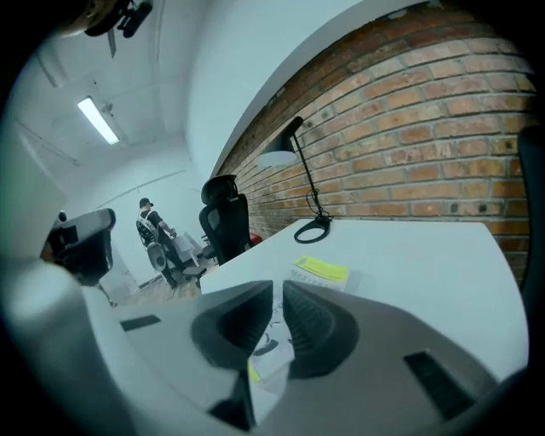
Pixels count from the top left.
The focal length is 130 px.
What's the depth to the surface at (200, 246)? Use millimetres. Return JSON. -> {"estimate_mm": 2845}
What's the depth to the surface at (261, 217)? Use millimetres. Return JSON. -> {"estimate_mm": 1218}
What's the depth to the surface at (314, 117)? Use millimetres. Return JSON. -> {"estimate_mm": 461}
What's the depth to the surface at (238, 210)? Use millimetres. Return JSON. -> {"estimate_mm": 901}
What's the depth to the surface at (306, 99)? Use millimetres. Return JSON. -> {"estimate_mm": 441}
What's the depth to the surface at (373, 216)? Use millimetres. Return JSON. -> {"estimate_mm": 438}
